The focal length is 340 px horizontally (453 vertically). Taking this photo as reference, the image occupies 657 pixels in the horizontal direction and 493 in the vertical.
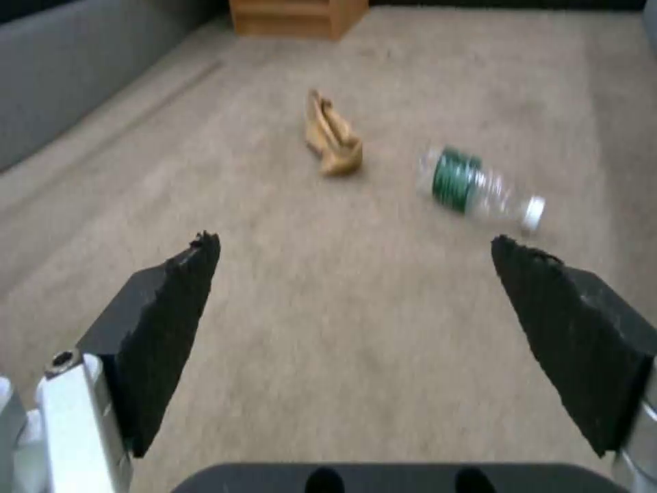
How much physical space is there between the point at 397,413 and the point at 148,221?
1.529ft

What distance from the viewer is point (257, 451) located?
1.054ft

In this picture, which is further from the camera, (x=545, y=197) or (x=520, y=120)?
(x=520, y=120)

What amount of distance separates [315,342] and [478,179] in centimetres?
28.5

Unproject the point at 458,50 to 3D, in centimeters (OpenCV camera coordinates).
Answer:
(35.6, -40.6, 90.8)

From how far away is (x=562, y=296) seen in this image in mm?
88

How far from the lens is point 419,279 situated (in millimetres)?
433

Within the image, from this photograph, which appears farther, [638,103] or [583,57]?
[583,57]

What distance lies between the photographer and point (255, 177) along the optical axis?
2.015 feet

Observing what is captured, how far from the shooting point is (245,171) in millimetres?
630

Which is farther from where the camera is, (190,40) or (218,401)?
(190,40)

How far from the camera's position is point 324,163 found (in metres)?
0.59

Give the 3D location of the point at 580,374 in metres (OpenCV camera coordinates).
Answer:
(0.065, 0.024, 0.085)

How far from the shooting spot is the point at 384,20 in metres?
1.14

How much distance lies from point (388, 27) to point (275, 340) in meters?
0.97

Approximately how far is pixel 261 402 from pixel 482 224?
0.36m

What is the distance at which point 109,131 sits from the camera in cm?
79.2

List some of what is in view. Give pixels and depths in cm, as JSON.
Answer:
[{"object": "tan paper", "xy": [332, 136], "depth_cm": 59.2}]
